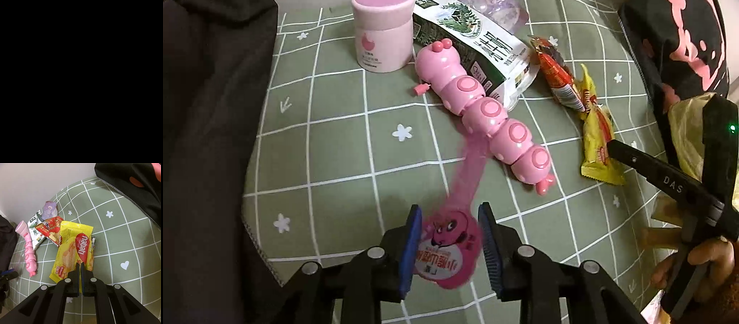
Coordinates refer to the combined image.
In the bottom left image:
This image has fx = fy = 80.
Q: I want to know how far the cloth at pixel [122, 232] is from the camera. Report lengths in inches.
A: about 4.7 in
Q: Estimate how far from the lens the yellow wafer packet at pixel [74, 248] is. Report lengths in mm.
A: about 122 mm
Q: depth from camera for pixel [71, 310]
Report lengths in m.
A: about 0.085 m
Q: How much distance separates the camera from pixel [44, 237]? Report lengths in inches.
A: about 7.2 in
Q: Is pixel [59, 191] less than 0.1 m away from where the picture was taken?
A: no
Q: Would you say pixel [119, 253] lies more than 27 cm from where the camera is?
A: no
